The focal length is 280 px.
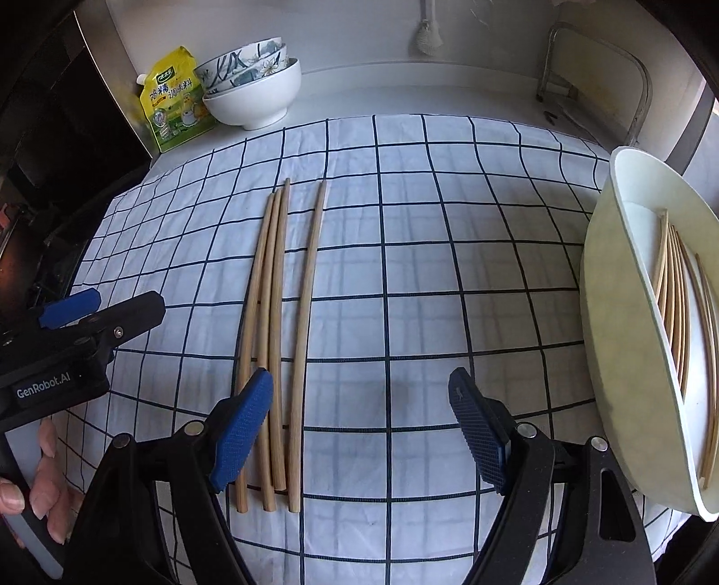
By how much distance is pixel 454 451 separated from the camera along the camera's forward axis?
123 millimetres

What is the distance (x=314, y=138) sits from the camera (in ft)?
0.767

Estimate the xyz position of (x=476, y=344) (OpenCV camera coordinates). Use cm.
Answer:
(6.6, 2.1, 14.6)

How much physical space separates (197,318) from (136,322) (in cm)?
7.8

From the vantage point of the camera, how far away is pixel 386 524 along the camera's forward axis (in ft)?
0.360

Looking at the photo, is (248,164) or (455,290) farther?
(248,164)

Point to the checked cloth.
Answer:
(427,270)

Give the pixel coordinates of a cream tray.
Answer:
[616,360]

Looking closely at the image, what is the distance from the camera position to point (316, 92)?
1.071ft

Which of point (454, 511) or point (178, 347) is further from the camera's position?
point (178, 347)

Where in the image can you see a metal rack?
(646, 90)

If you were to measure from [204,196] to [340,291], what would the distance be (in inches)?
7.59

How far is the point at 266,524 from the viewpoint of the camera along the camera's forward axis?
11.3cm

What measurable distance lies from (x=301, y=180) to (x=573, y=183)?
0.871ft

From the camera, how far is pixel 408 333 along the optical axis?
15.4 centimetres

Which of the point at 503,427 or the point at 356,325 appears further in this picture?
the point at 356,325

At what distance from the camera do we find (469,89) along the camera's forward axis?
0.988 ft

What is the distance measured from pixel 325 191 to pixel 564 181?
0.755 feet

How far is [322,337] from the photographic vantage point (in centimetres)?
15.9

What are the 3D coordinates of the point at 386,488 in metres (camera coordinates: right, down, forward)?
(0.013, 0.093, 0.119)
